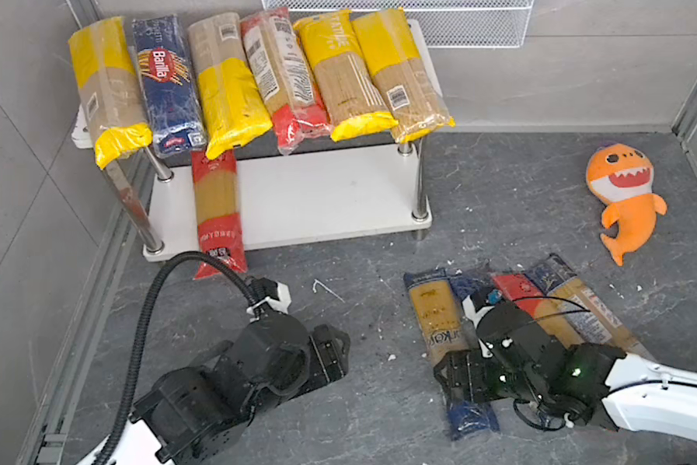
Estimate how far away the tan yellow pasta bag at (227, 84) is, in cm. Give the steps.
Edge pixels: (196, 91), (258, 77)
Physical size ≈ 8.4 cm
Size in the image = √((258 − 196)² + (91 − 77)²) = 64 px
Focal length ≈ 570 px
Distance from the camera = focal length × physical size / size in the image = 570 × 8.4 / 64 = 74.8 cm
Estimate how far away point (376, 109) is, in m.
0.730
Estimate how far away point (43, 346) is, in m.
0.895
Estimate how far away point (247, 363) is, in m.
0.554
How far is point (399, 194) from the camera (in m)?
1.050
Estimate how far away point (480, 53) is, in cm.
112.2
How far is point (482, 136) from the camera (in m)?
1.232
